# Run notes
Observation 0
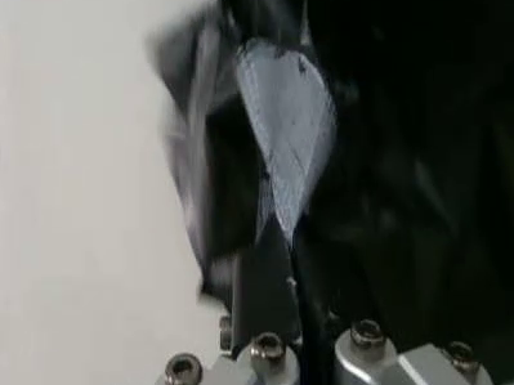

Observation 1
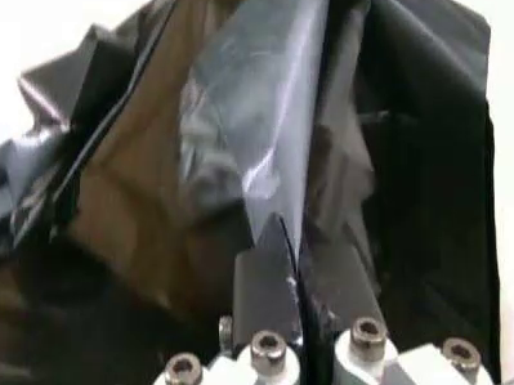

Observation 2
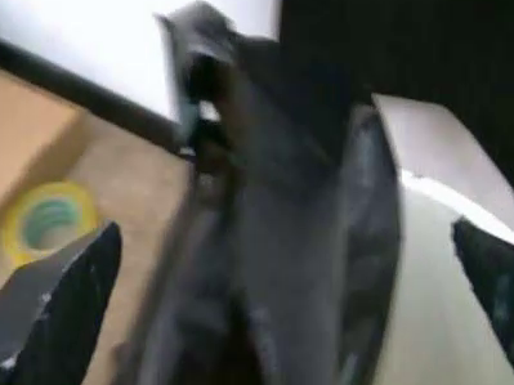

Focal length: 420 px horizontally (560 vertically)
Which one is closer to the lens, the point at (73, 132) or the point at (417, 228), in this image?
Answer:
the point at (417, 228)
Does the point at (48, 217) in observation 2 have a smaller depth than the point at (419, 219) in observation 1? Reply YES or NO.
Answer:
NO
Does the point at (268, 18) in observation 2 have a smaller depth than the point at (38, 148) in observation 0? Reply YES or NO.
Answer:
NO
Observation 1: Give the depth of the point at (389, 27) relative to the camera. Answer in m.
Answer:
approx. 0.353 m
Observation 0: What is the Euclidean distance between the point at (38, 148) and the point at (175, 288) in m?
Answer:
approx. 0.167 m
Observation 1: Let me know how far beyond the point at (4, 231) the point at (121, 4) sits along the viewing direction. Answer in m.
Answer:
approx. 0.242 m
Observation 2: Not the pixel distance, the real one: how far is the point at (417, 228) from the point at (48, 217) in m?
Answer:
approx. 0.504 m
